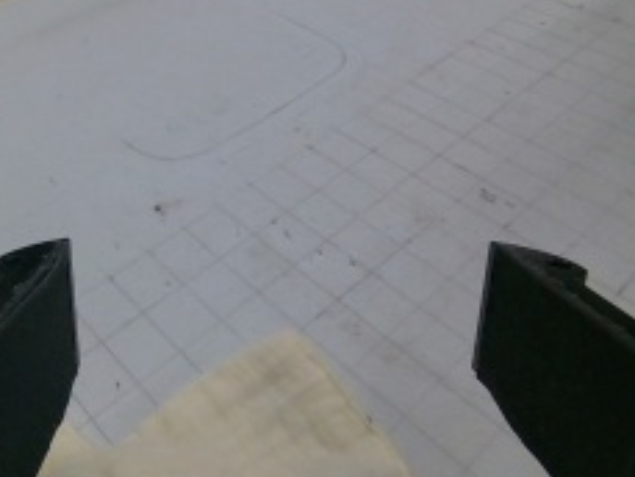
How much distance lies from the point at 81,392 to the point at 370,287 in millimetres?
117

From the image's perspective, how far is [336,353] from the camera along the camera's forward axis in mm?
222

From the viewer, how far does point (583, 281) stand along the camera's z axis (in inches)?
3.66

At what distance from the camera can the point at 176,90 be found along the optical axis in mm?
330

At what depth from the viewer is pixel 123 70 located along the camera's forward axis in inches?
13.42

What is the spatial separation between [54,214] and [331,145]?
13.7 centimetres

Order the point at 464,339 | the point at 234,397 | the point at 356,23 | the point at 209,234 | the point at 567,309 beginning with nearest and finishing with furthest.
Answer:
the point at 567,309 < the point at 234,397 < the point at 464,339 < the point at 209,234 < the point at 356,23

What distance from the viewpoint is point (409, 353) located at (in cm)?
22.4

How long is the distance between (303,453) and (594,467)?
0.421 ft

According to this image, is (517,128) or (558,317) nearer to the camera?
(558,317)

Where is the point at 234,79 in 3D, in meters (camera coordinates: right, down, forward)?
(-0.048, -0.090, 0.340)

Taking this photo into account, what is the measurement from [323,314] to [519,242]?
0.092 metres

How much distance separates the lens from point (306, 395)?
0.209 m

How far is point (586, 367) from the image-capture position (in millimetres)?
83

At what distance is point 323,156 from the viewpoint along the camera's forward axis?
0.298 m

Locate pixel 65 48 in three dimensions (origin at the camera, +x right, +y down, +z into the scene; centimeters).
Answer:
(-15.7, -11.8, 35.6)

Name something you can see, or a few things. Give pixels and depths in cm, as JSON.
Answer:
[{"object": "cloth", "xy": [256, 472], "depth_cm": 18.9}]

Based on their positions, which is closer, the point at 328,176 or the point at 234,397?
the point at 234,397
